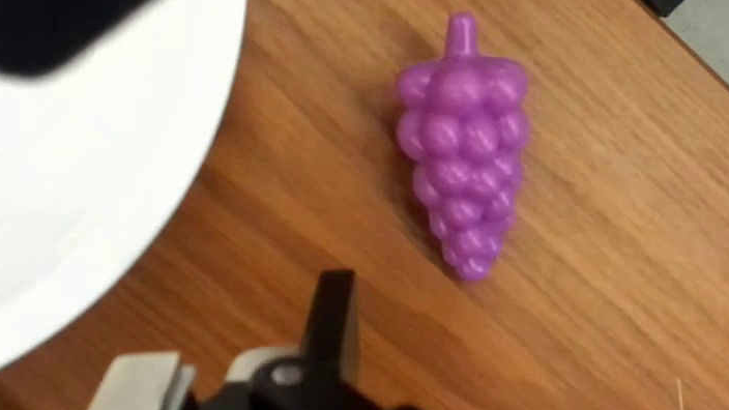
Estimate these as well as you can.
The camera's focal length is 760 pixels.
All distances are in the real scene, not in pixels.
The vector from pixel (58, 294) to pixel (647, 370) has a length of one hundred ninety-two millimetres.
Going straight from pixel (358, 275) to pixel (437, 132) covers sixty-three millimetres.
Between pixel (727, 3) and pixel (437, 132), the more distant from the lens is pixel (727, 3).
